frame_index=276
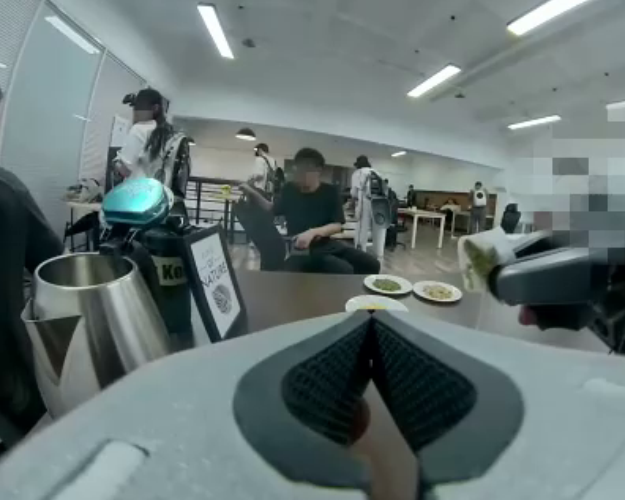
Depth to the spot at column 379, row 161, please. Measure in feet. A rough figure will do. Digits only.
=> 18
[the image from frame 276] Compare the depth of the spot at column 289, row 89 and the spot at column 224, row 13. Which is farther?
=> spot at column 289, row 89
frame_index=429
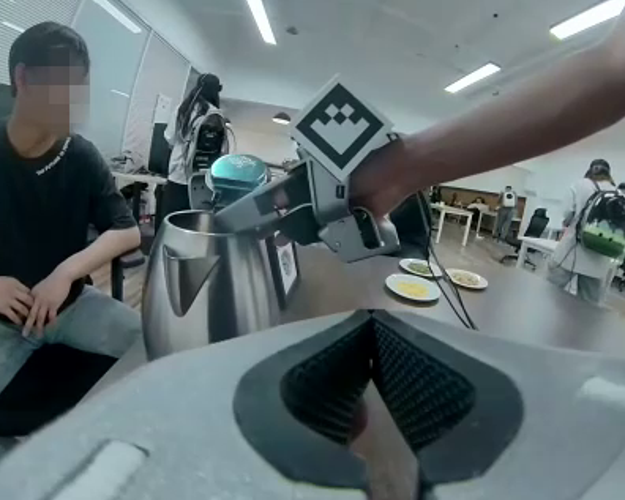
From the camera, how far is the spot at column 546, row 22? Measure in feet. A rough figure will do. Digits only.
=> 4
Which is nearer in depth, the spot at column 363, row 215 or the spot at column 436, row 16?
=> spot at column 363, row 215
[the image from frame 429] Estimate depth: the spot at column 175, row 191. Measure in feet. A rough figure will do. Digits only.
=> 5
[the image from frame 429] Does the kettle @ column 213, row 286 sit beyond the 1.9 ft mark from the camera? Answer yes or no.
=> No.
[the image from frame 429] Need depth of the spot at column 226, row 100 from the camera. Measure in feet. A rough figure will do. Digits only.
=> 14
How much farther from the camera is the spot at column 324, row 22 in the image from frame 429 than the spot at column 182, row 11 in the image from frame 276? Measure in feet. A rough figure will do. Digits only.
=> 2
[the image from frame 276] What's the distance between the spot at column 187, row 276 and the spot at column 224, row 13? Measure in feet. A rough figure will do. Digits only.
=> 15
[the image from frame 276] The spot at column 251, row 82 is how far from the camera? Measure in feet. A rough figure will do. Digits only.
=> 13
